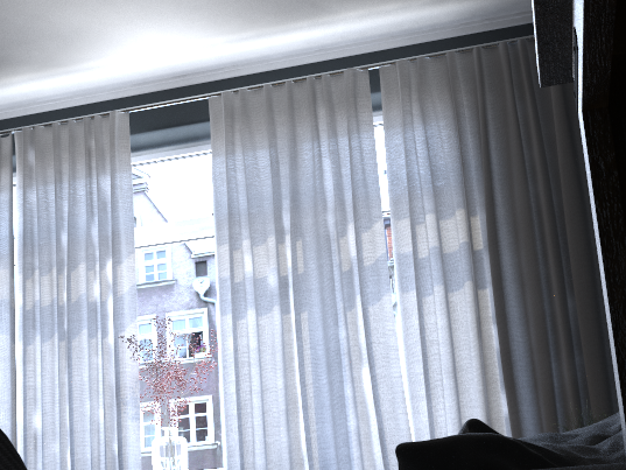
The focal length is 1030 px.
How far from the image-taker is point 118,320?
16.8 feet

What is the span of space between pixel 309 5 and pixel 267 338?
1.60 metres

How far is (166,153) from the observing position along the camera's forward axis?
576 centimetres

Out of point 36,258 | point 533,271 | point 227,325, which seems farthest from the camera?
point 36,258

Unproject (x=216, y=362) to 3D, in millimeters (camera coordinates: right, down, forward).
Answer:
(-509, 668, 5396)

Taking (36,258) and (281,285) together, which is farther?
(36,258)

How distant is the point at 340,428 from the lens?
15.4ft

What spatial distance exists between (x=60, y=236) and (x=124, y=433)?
1.10 m

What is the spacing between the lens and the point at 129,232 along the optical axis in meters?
5.29

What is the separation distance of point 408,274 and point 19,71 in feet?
7.58

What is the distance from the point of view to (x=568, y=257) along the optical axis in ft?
15.5

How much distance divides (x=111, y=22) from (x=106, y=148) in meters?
0.72

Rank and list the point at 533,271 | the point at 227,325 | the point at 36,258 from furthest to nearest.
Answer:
1. the point at 36,258
2. the point at 227,325
3. the point at 533,271

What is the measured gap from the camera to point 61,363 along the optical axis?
16.8 ft

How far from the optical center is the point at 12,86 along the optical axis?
560cm

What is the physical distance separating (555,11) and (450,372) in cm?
354

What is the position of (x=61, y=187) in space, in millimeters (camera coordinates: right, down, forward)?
(-1321, -250, 5422)

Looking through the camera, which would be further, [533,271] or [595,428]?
[533,271]

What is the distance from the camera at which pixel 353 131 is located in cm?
508

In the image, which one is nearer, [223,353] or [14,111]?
[223,353]

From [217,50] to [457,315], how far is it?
1.87m

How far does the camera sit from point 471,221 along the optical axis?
4.82 meters

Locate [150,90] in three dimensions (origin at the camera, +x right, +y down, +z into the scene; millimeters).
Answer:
(-880, -782, 5656)
